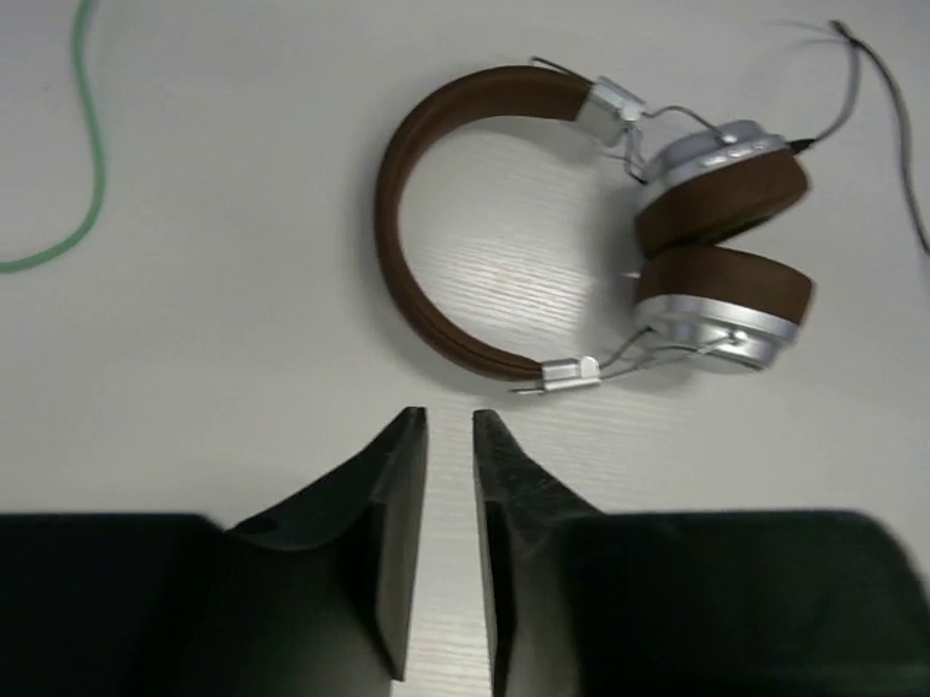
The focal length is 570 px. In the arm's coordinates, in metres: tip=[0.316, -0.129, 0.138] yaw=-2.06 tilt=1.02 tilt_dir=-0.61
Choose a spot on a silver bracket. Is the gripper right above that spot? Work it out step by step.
Silver bracket: pixel (612, 109)
Going straight down, the gripper lands at: (406, 421)
Gap right in the image: about 0.092 m
Gap up in the image: about 0.146 m
Image right, in the arm's axes = (cos(yaw), sin(yaw)) = (cos(-2.06), sin(-2.06)) = (-0.470, -0.883)
Image up, in the arm's axes = (-sin(yaw), cos(yaw)) = (0.883, -0.470)
Move = gap right * image right + gap up * image up = 0.092 * (-0.470, -0.883) + 0.146 * (0.883, -0.470) = (0.086, -0.150) m
New position = tip + move = (0.316, -0.129) + (0.086, -0.150) = (0.402, -0.279) m
Length of the move = sqrt(0.086^2 + (-0.150)^2) = 0.173 m
Lined up (within 0.02 m)? 0.173 >= 0.02, so no
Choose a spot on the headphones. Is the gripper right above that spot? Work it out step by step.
Headphones: pixel (721, 308)
Going straight down, the gripper lands at: (406, 421)
Gap right in the image: about 0.129 m
Gap up in the image: about 0.047 m
Image right, in the arm's axes = (cos(yaw), sin(yaw)) = (cos(-2.06), sin(-2.06)) = (-0.470, -0.883)
Image up, in the arm's axes = (-sin(yaw), cos(yaw)) = (0.883, -0.470)
Move = gap right * image right + gap up * image up = 0.129 * (-0.470, -0.883) + 0.047 * (0.883, -0.470) = (-0.019, -0.136) m
New position = tip + move = (0.316, -0.129) + (-0.019, -0.136) = (0.297, -0.265) m
Length of the move = sqrt((-0.019)^2 + (-0.136)^2) = 0.137 m
Lined up (within 0.02 m)? 0.137 >= 0.02, so no
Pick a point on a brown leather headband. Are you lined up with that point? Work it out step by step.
Brown leather headband: pixel (518, 90)
Going straight down, the gripper lands at: (406, 421)
Gap right in the image: about 0.049 m
Gap up in the image: about 0.156 m
Image right, in the arm's axes = (cos(yaw), sin(yaw)) = (cos(-2.06), sin(-2.06)) = (-0.470, -0.883)
Image up, in the arm's axes = (-sin(yaw), cos(yaw)) = (0.883, -0.470)
Move = gap right * image right + gap up * image up = 0.049 * (-0.470, -0.883) + 0.156 * (0.883, -0.470) = (0.115, -0.117) m
New position = tip + move = (0.316, -0.129) + (0.115, -0.117) = (0.431, -0.246) m
Length of the move = sqrt(0.115^2 + (-0.117)^2) = 0.164 m
Lined up (within 0.02 m)? 0.164 >= 0.02, so no
